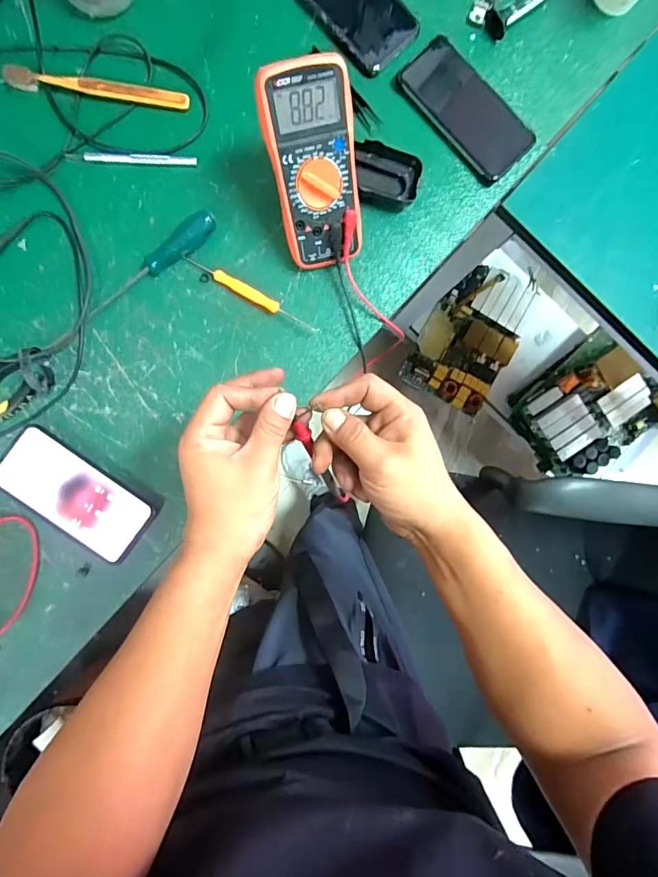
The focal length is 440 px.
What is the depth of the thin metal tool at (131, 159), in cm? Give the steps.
Edge pixels: (67, 156), (197, 162)
Real size across the view ≈ 14.0 cm
Apparent size = √((197 - 67)² + (162 - 156)²) = 130 px
Distance = focal length × real size / apparent size = 440 × 14.0 / 130 = 47.4 cm
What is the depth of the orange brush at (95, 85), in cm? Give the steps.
Edge pixels: (2, 75), (190, 105)
Real size across the view ≈ 20.0 cm
Apparent size = √((190 - 2)² + (105 - 75)²) = 190 px
Distance = focal length × real size / apparent size = 440 × 20.0 / 190 = 46.3 cm
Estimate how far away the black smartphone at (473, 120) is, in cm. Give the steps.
Edge pixels: (415, 57), (513, 165)
Real size across the view ≈ 16.4 cm
Apparent size = √((513 - 415)² + (165 - 57)²) = 146 px
Distance = focal length × real size / apparent size = 440 × 16.4 / 146 = 49.4 cm
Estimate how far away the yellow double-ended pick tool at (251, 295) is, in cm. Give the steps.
Edge pixels: (188, 263), (307, 324)
Real size across the view ≈ 14.5 cm
Apparent size = √((307 - 188)² + (324 - 263)²) = 134 px
Distance = focal length × real size / apparent size = 440 × 14.5 / 134 = 47.6 cm
